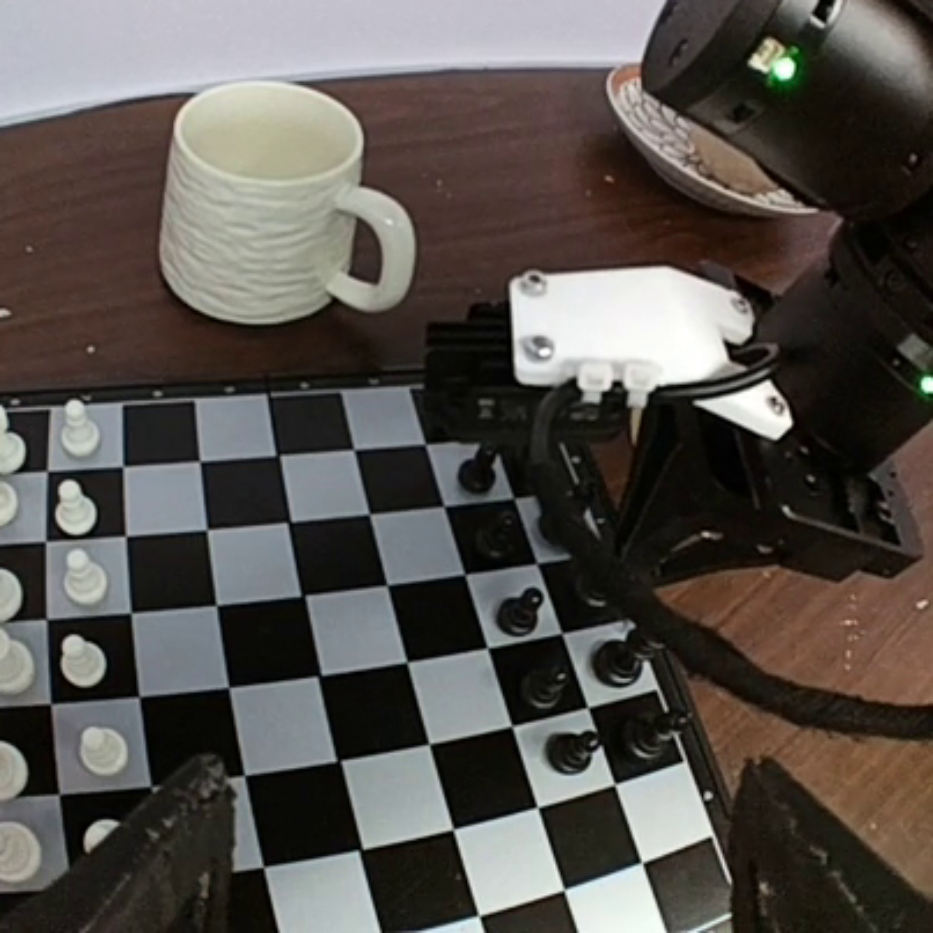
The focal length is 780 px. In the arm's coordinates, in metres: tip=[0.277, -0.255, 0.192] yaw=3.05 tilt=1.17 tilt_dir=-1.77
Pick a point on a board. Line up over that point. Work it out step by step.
Board: at (295, 626)
Where the gripper would land: (350, 900)
Gap right in the picture ≈ -0.028 m
Gap up in the picture ≈ 0.096 m
Picture right, in the arm's axes = (cos(yaw), sin(yaw)) = (cos(3.05), sin(3.05)) = (-0.996, 0.091)
Picture up, in the arm's axes = (-sin(yaw), cos(yaw)) = (-0.091, -0.996)
Move = gap right × picture right + gap up × picture up = -0.028 × (-0.996, 0.091) + 0.096 × (-0.091, -0.996) = (0.019, -0.098) m
Goal = tip + move = (0.277, -0.255) + (0.019, -0.098) = (0.296, -0.353) m
Distance to move = √(0.019² + (-0.098)²) = 0.100 m
Lined up before moving (within 0.02 m)? 0.100 ≥ 0.02, so no
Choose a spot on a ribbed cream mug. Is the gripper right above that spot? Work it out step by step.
Ribbed cream mug: at (267, 202)
Where the gripper would land: (350, 900)
Gap right in the picture ≈ -0.071 m
Gap up in the picture ≈ 0.252 m
Picture right, in the arm's axes = (cos(yaw), sin(yaw)) = (cos(3.05), sin(3.05)) = (-0.996, 0.091)
Picture up, in the arm's axes = (-sin(yaw), cos(yaw)) = (-0.091, -0.996)
Move = gap right × picture right + gap up × picture up = -0.071 × (-0.996, 0.091) + 0.252 × (-0.091, -0.996) = (0.048, -0.257) m
Goal = tip + move = (0.277, -0.255) + (0.048, -0.257) = (0.325, -0.512) m
Distance to move = √(0.048² + (-0.257)²) = 0.261 m
Lined up (within 0.02 m)? 0.261 ≥ 0.02, so no
